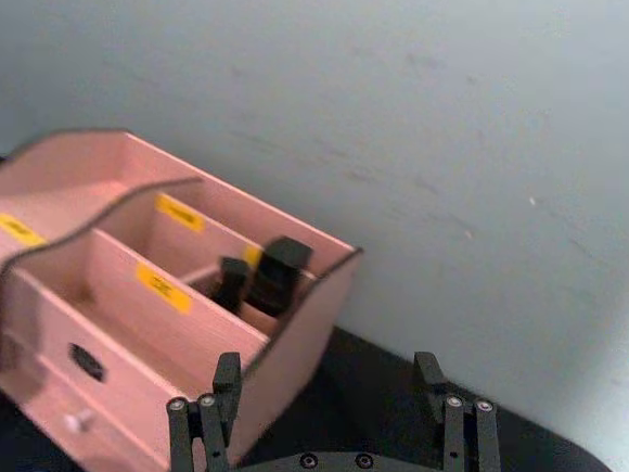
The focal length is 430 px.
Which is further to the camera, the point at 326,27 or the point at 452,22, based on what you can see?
the point at 326,27

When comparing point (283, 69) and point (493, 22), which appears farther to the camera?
point (283, 69)

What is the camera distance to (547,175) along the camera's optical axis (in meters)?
0.375

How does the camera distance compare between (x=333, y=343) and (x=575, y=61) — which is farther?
(x=333, y=343)

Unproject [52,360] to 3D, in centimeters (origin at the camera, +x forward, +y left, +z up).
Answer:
(26.2, 16.3, -7.8)

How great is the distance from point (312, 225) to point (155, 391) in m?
0.274

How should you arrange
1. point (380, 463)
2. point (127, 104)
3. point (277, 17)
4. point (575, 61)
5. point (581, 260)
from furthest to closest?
1. point (127, 104)
2. point (277, 17)
3. point (581, 260)
4. point (575, 61)
5. point (380, 463)

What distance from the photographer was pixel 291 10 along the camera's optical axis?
0.407 metres

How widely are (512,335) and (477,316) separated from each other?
3.8 cm

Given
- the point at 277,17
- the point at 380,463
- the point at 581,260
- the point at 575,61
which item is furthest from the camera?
the point at 277,17

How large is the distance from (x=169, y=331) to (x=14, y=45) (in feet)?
1.617

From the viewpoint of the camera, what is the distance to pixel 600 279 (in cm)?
38.4

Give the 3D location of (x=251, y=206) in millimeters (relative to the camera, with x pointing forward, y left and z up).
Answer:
(374, 56, 26)

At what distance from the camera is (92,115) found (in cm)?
52.7

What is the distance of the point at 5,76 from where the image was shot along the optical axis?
558 millimetres

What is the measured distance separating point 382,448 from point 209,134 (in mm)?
359

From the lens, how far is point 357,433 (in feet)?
1.146

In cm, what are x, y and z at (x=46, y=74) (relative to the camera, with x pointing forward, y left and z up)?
(53.3, 34.4, 20.7)

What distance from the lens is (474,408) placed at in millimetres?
136

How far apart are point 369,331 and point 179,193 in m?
0.255

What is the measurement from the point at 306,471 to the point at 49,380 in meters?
0.257

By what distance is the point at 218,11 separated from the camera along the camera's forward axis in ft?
1.418

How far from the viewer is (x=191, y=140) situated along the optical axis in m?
0.488
